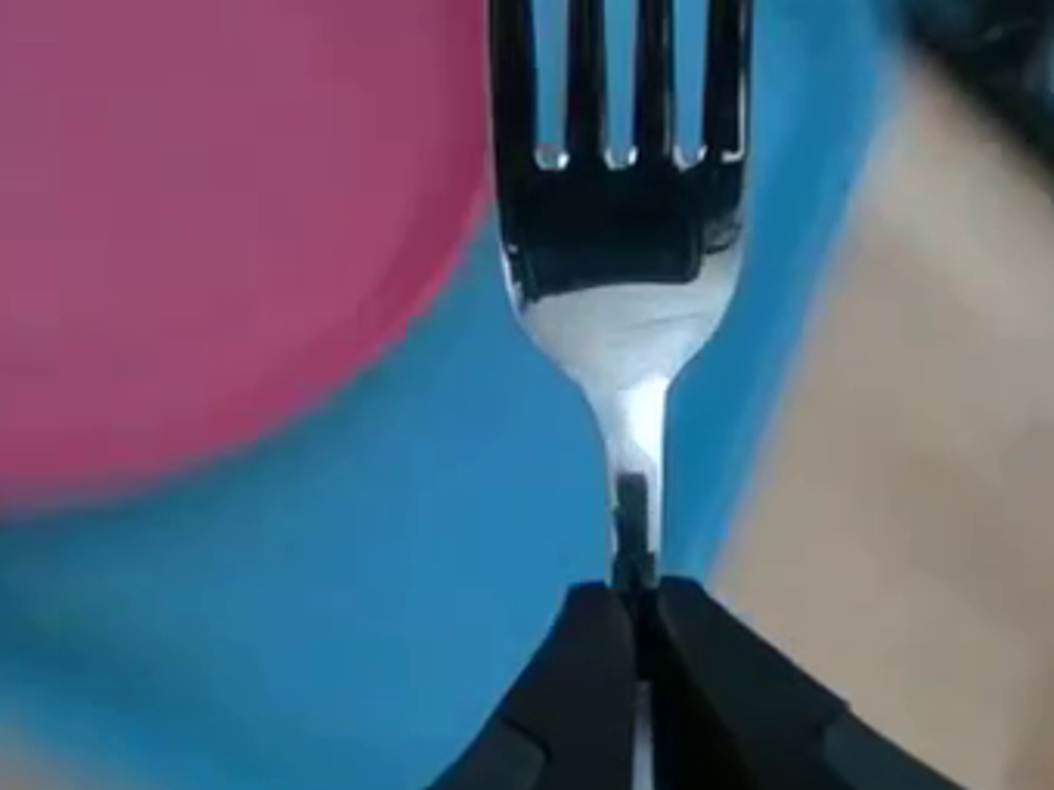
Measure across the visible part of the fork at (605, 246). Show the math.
Physical span ~ 2.4 cm
Endpoints: (503, 246), (739, 246)
Span in the image = 739 - 503 = 236 px
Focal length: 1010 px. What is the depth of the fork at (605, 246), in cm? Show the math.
Depth = focal length * physical span / span in the image = 1010 * 2.4 / 236 = 10.3 cm
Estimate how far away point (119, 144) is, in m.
0.233
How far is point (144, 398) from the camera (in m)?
0.212
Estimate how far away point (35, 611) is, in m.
0.211
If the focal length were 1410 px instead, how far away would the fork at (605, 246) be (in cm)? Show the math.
Depth = focal length * physical span / span in the image = 1410 * 2.4 / 236 = 14.3 cm
